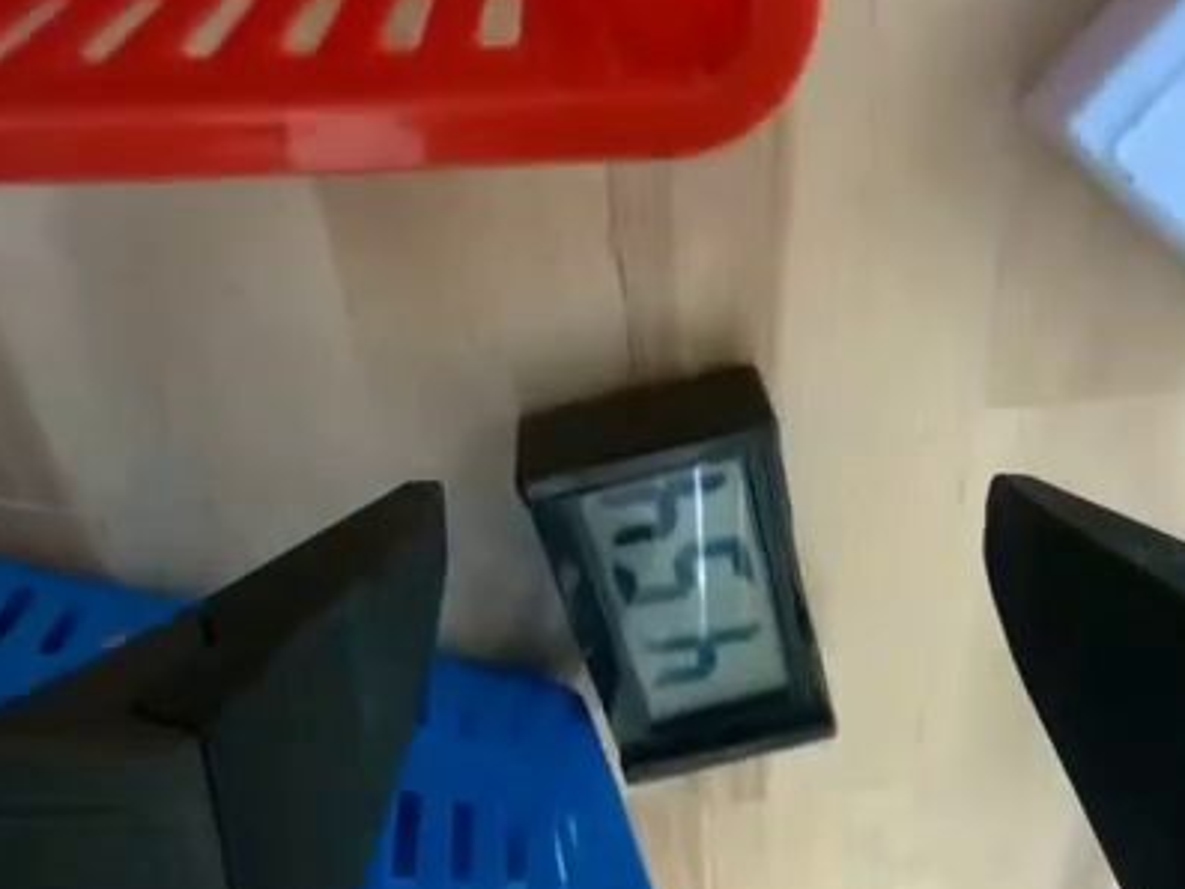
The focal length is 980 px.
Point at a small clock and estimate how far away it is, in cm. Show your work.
Location: (655, 493)
Endpoints: (565, 602), (791, 548)
Apparent span = sqrt((791 - 565)^2 + (602 - 548)^2) = 232 px
Actual span ≈ 3.3 cm
Distance from the camera = focal length * actual span / apparent span = 980 * 3.3 / 232 = 13.9 cm
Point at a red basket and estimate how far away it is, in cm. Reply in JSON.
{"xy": [16, 4], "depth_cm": 7.6}
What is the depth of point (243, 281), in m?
0.125
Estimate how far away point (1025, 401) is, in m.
0.144
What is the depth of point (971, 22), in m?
0.117
